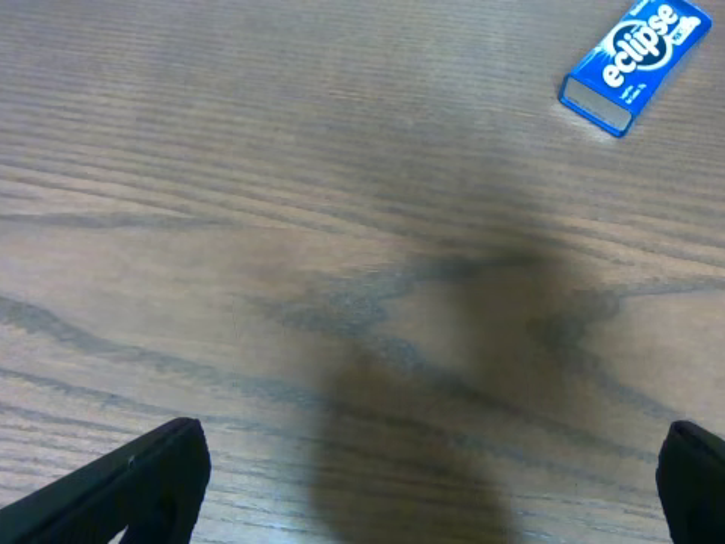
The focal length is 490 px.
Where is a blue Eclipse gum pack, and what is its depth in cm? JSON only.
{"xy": [609, 88], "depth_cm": 22.6}
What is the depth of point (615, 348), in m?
0.203
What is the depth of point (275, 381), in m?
0.199
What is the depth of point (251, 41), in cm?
26.4
